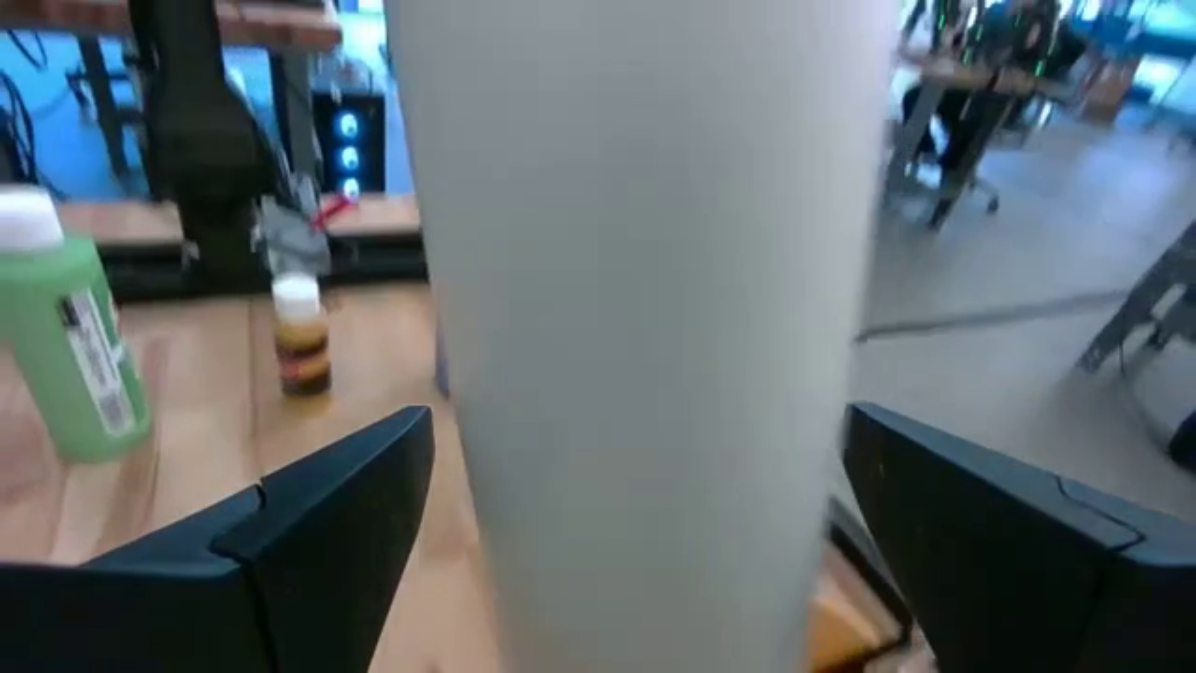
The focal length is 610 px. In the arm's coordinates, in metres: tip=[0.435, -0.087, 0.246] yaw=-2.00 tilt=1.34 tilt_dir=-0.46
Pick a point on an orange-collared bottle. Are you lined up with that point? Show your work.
Orange-collared bottle: at (301, 320)
Spot straight below the gripper: below the picture
Offset right in the picture ≈ -0.180 m
Offset up in the picture ≈ 0.247 m
Picture right, in the arm's axes = (cos(yaw), sin(yaw)) = (cos(-2.00), sin(-2.00)) = (-0.416, -0.909)
Picture up, in the arm's axes = (-sin(yaw), cos(yaw)) = (0.909, -0.416)
Move = offset right × picture right + offset up × picture up = -0.180 × (-0.416, -0.909) + 0.247 × (0.909, -0.416) = (0.299, 0.061) m
Target = tip + move = (0.435, -0.087) + (0.299, 0.061) = (0.734, -0.026) m
Length of the move = √(0.299² + 0.061²) = 0.305 m
Lined up (within 0.02 m)? 0.305 ≥ 0.02, so no
